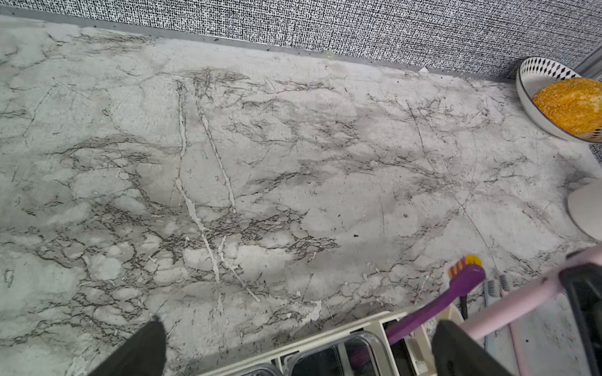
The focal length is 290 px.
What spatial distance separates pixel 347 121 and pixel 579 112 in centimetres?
41.6

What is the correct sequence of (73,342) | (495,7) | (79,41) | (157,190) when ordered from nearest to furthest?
(73,342) → (157,190) → (79,41) → (495,7)

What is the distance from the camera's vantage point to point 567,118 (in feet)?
1.680

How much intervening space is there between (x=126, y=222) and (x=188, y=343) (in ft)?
0.447

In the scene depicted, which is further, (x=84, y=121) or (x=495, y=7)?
(x=495, y=7)

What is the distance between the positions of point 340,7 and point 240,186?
0.336m

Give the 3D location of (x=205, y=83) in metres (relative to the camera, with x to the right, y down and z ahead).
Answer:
(-0.142, -0.145, 0.411)

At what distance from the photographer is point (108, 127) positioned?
348mm

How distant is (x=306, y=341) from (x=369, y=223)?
0.191m

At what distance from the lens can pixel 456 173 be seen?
453 mm

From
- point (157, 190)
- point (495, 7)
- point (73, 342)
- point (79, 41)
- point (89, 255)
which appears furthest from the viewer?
point (495, 7)

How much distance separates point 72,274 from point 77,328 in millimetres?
48

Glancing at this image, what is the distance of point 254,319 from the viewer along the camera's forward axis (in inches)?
11.93

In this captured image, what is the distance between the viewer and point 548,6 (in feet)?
1.664

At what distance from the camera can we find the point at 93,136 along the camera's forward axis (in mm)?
339

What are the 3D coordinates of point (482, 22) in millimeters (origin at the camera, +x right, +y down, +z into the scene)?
(334, -287, 521)

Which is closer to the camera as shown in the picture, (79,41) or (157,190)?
(157,190)

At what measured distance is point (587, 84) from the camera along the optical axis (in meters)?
0.513

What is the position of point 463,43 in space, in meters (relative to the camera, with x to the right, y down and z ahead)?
(0.316, -0.266, 0.552)

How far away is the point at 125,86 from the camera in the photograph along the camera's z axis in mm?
377

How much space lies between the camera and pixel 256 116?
40.8cm

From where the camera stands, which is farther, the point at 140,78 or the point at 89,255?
the point at 140,78

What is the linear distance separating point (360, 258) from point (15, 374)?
0.341m
